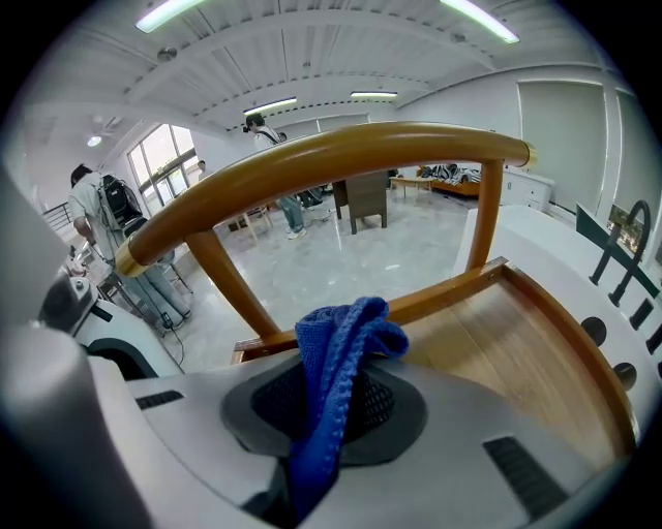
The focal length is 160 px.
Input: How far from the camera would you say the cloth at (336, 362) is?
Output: 7.0 cm
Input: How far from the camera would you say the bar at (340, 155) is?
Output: 6.8 cm
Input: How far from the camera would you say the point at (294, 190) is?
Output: 7.9 cm
